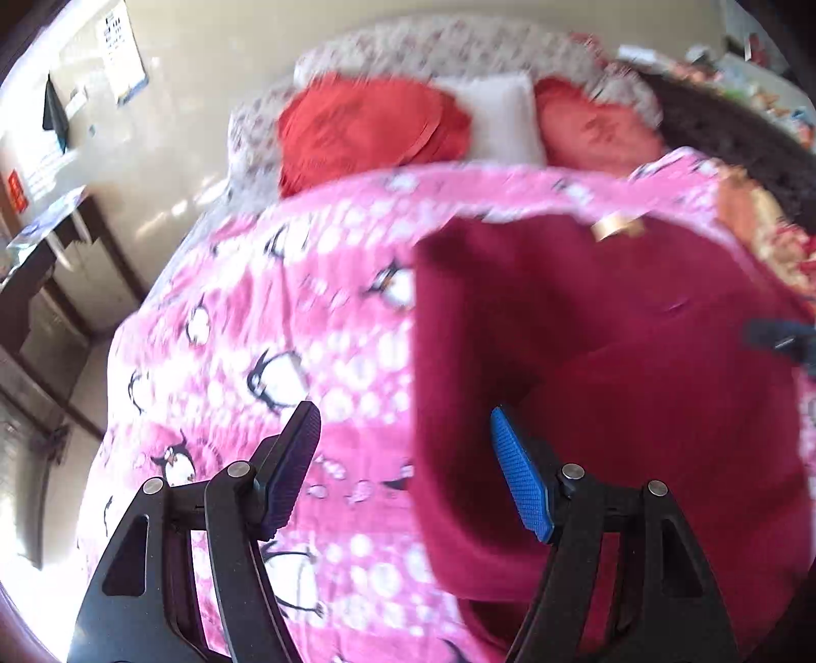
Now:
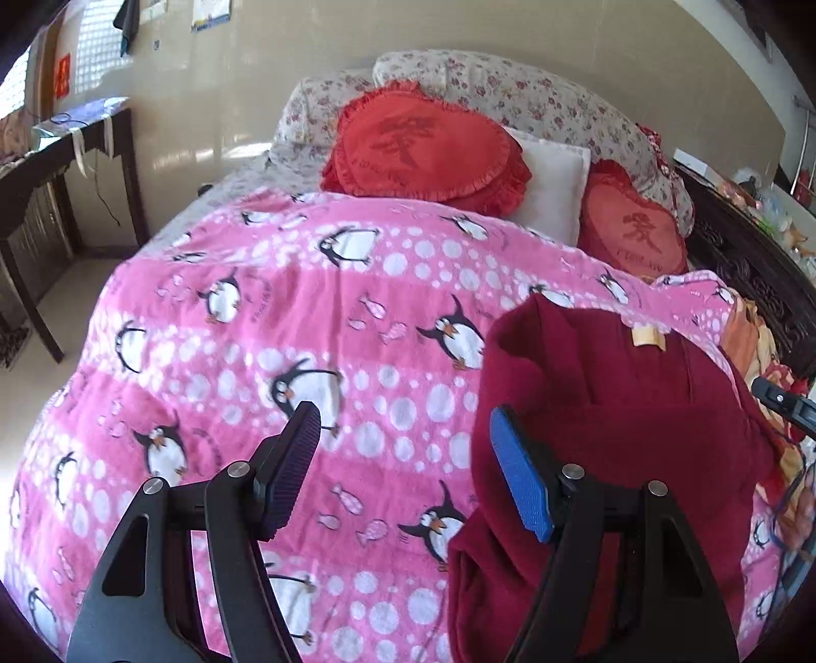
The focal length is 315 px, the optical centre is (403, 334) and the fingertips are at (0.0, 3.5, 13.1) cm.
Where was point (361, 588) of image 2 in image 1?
[358, 552]
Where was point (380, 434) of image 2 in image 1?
[346, 397]
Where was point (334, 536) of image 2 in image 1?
[325, 504]
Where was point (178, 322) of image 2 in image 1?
[169, 357]
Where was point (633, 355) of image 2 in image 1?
[597, 250]
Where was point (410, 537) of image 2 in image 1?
[396, 492]
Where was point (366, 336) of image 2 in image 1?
[314, 312]
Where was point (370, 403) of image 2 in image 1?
[330, 370]
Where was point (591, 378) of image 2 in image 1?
[550, 284]
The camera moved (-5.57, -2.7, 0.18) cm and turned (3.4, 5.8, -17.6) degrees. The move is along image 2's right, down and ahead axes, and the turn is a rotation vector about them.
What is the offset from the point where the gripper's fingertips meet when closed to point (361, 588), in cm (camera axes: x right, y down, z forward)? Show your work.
Match in image 1: (358, 552)
Lens distortion: too large to triangulate
Depth ≈ 13.6 cm
Right of the camera ≈ -2.4 cm
Down from the camera ≈ 14.6 cm
Offset = (right, down, depth) - fingertips = (-2.4, 14.6, 13.6) - (0.0, 3.5, 13.1) = (-2.4, 11.1, 0.5) cm
Between the fingers? no
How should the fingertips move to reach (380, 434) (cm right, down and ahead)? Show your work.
Match in image 1: (346, 397)
Lens distortion: small
With the camera's turn undone = (346, 397) rotated by (-3.4, -5.8, 17.6) degrees = (292, 392)
Disparity in x = 292 - 380 = -88 px
Pixels from centre = 292 - 403 = -111 px
Depth = (focal length × move right - pixels from centre × move ahead) / disparity = (315 × (-5.57) - (-111) × 0.18) / (-88) = (-1754.55 - (-19.98)) / (-88) = -1734.57 / (-88) = 19.7 cm
Right of the camera ≈ -1.5 cm
Down from the camera ≈ 6.5 cm
Offset = (right, down, depth) - fingertips = (-1.5, 6.5, 19.7) - (0.0, 3.5, 13.1) = (-1.5, 3.0, 6.6) cm
Between the fingers? no
